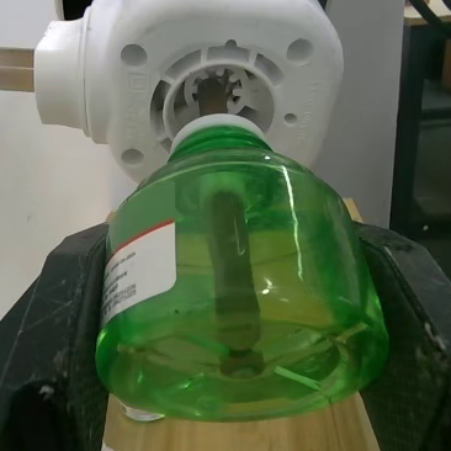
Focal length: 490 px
Seen from the camera, the green bottle lies at a depth of 6 centimeters.
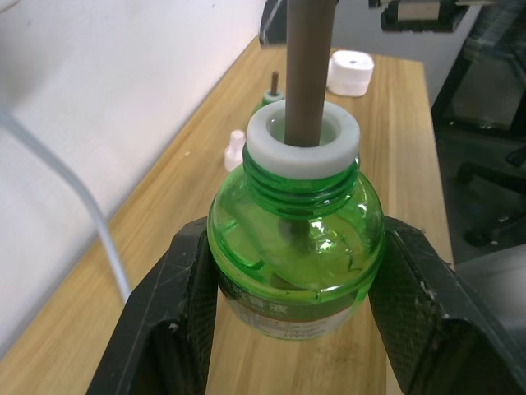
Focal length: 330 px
Seen from the camera, the bottle at pixel (294, 228) lies at a depth of 7 centimeters.
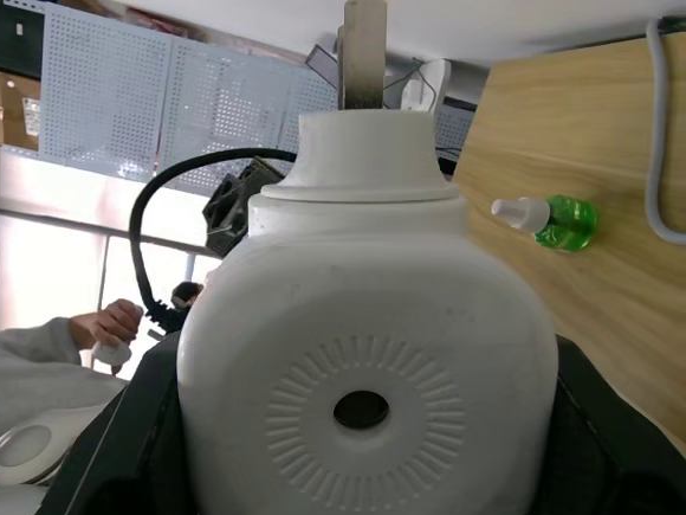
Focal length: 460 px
Seen from the camera, the bottle at pixel (561, 221) lies at a depth of 39 centimeters.
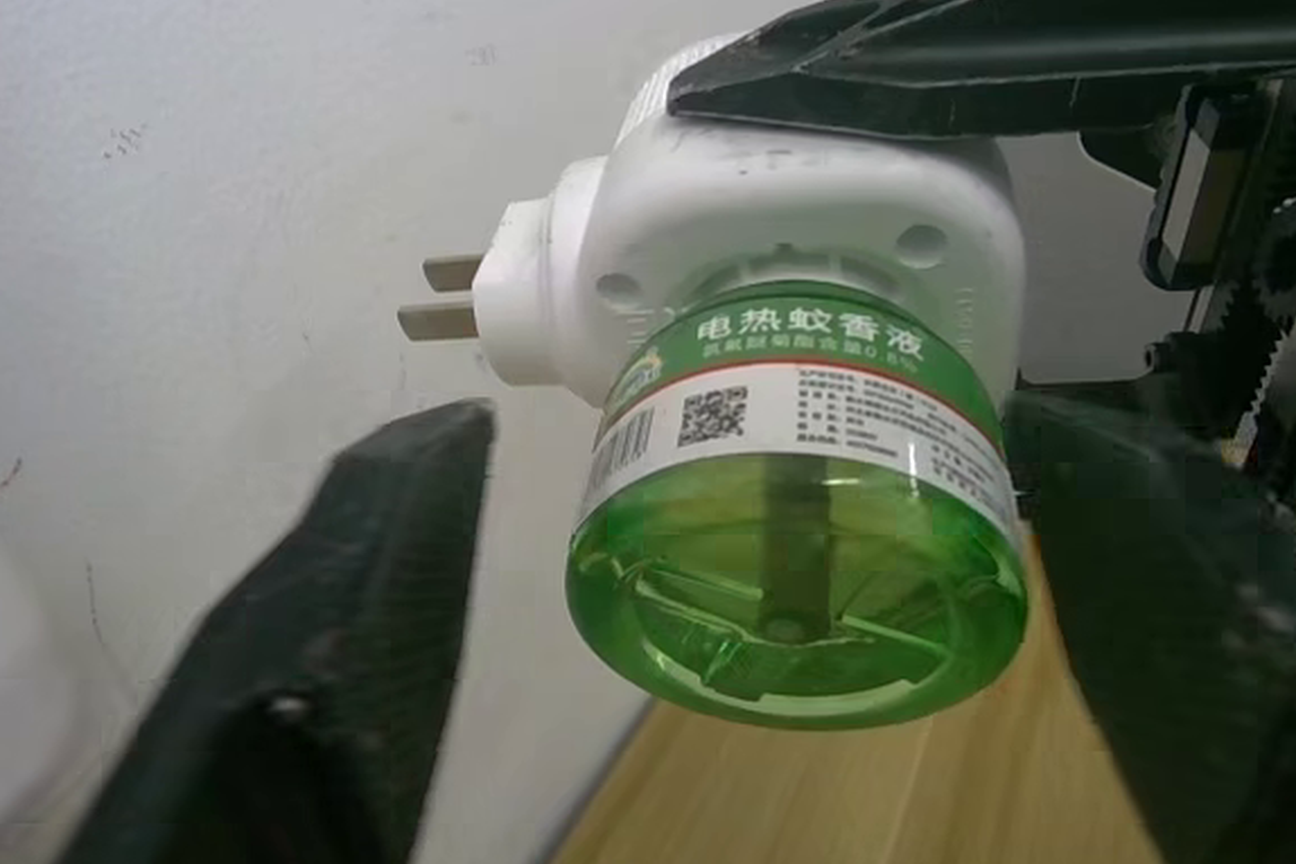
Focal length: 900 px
Seen from the camera, the small green liquid bottle lies at a depth of 7 centimeters.
